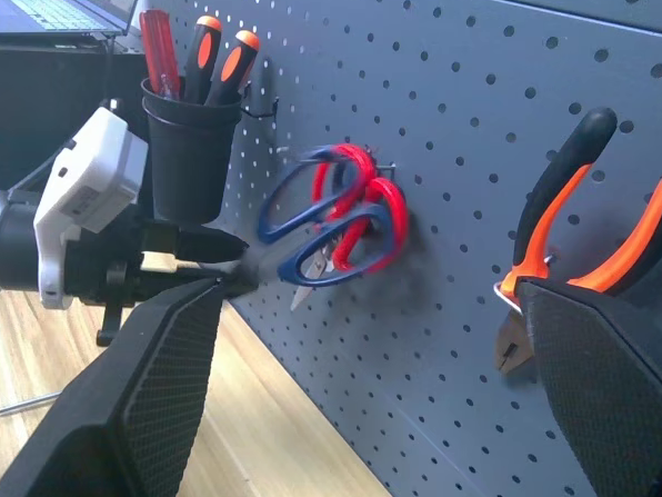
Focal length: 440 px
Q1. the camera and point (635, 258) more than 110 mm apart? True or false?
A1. true

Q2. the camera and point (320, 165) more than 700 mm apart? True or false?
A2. false

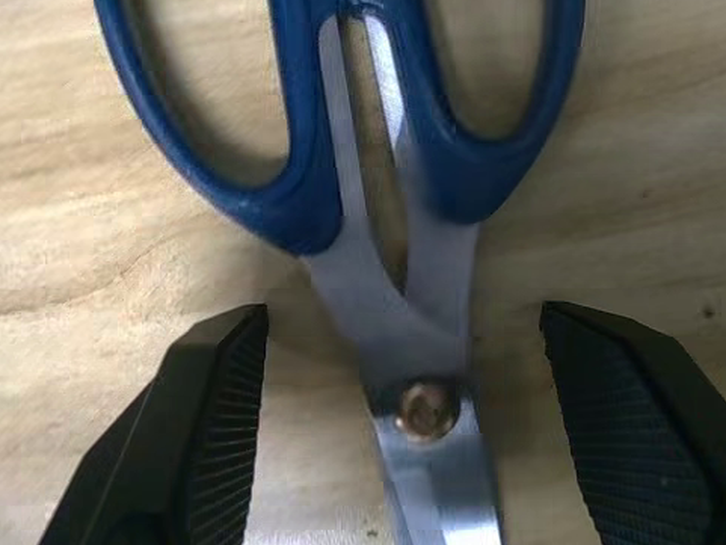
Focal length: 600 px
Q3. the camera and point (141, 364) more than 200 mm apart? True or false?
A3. false

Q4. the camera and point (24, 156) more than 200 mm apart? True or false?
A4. false

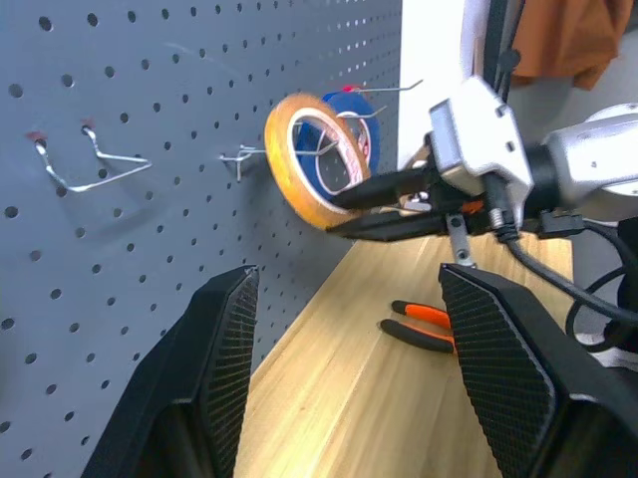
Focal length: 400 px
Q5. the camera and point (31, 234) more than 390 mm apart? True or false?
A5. false

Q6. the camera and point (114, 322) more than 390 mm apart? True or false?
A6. false

